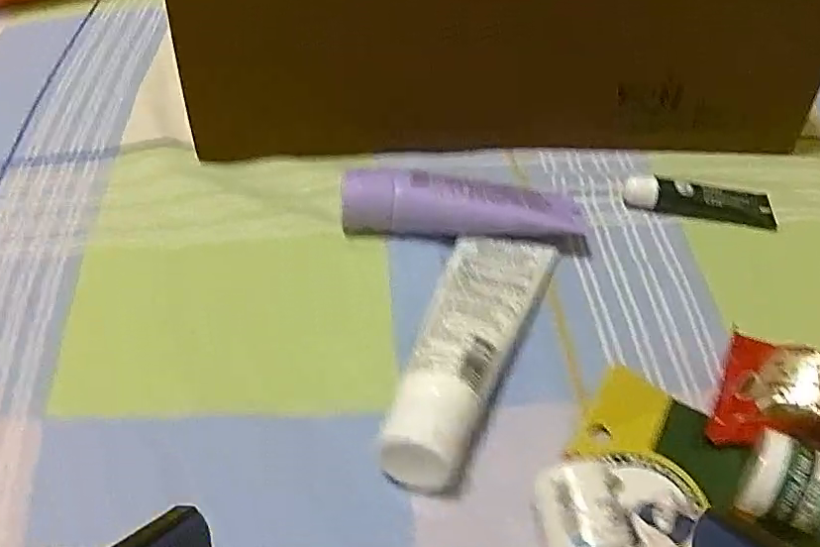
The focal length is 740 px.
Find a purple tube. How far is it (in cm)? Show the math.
Location: (382, 200)
Endpoints: (342, 199), (580, 209)
Apparent size = sqrt((580 - 342)^2 + (209 - 199)^2) = 238 px
Real size: about 11.0 cm
Distance = focal length * real size / apparent size = 740 * 11.0 / 238 = 34.2 cm
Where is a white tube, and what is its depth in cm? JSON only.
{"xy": [493, 280], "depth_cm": 30.7}
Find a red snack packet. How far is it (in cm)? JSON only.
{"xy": [806, 392], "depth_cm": 26.2}
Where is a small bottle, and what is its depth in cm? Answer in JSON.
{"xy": [790, 487], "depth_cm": 23.5}
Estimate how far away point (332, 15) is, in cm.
30.5
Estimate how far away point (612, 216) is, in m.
0.354
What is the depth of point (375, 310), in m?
0.308
